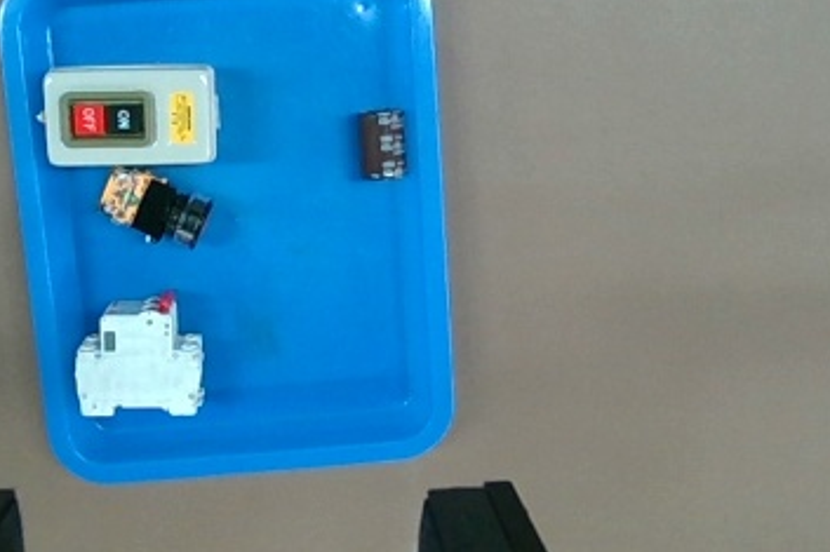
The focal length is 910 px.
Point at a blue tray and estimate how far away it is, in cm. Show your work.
Location: (311, 287)
Opposite edges: (21, 229), (441, 196)
Size in the image = √((441 - 21)² + (229 - 196)²) = 421 px
Physical size ≈ 26.6 cm
Depth = focal length · physical size / size in the image = 910 · 26.6 / 421 = 57.5 cm
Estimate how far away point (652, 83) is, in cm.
59.2
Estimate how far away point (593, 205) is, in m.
0.604
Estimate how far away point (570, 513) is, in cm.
63.8
